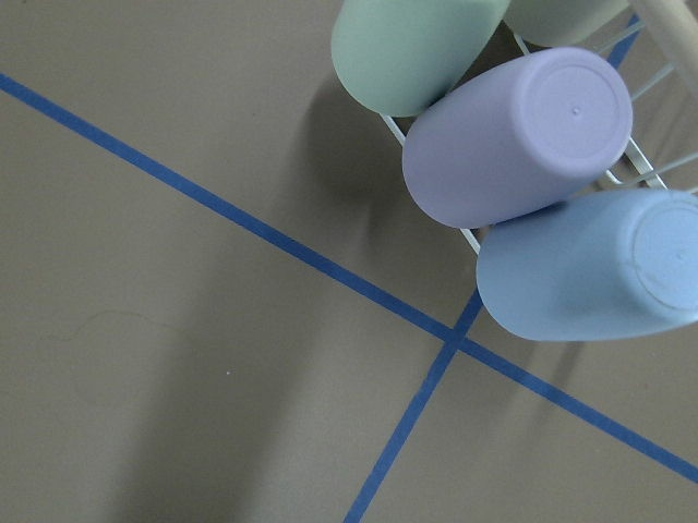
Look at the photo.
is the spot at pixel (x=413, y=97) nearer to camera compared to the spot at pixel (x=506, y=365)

yes

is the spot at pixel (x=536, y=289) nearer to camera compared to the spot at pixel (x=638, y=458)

yes

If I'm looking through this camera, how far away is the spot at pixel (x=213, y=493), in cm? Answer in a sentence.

The range from the camera to the spot at pixel (x=213, y=493) is 34.1 cm.

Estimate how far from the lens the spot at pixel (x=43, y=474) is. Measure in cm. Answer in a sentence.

The camera depth at the spot at pixel (x=43, y=474) is 34.0 cm.

